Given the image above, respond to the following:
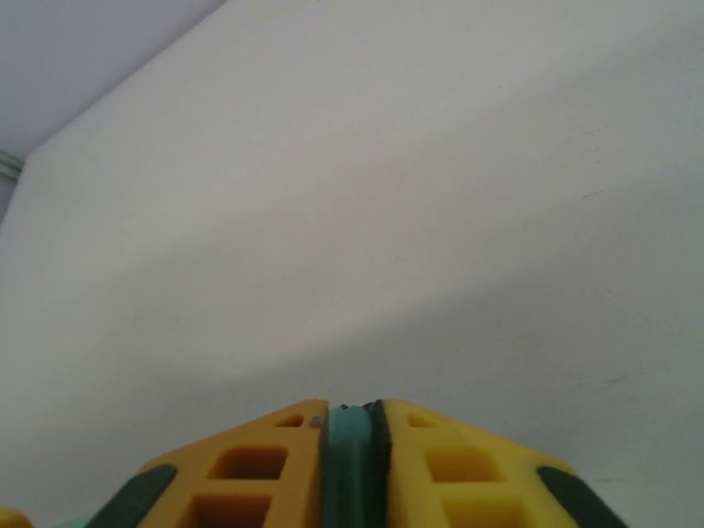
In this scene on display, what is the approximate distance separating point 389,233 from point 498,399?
105mm

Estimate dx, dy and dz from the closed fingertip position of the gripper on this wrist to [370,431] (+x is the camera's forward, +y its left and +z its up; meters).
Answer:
(-0.008, -0.002, 0.002)

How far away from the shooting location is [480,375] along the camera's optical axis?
18.8 centimetres

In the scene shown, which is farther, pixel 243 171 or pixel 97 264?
pixel 97 264

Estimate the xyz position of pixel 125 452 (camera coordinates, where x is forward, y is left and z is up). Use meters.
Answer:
(0.300, 0.161, -0.134)

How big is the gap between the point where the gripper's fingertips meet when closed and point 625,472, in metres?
0.115

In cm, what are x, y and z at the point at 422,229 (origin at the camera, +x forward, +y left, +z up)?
(23.2, -3.7, 1.8)

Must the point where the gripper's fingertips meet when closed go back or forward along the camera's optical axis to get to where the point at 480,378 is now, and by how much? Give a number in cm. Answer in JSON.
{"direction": "forward", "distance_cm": 9.4}

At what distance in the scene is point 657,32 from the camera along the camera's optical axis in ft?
0.656

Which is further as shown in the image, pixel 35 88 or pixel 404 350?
pixel 35 88

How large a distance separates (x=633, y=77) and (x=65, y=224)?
57.7 cm

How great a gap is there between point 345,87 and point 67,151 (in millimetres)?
504

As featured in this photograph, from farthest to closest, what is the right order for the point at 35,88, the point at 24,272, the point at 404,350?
1. the point at 35,88
2. the point at 24,272
3. the point at 404,350

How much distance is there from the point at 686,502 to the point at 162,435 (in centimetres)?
28.1

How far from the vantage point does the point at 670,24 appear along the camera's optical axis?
0.649 ft

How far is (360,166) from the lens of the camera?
0.275m

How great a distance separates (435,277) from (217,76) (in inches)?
13.58

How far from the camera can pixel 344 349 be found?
0.758ft

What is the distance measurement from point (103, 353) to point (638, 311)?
0.383 metres

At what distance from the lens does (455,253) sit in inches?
8.49

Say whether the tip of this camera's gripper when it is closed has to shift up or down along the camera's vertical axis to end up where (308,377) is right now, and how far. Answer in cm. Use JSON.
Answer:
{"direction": "down", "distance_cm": 2.8}

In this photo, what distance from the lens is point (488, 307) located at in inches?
7.74

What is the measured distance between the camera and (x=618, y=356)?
0.162 metres

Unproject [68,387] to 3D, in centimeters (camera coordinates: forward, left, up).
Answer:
(37.5, 25.2, -11.0)

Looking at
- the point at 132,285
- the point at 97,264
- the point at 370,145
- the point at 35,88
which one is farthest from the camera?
the point at 35,88

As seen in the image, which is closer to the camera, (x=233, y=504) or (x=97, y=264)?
(x=233, y=504)

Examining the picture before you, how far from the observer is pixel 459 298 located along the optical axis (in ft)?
0.677
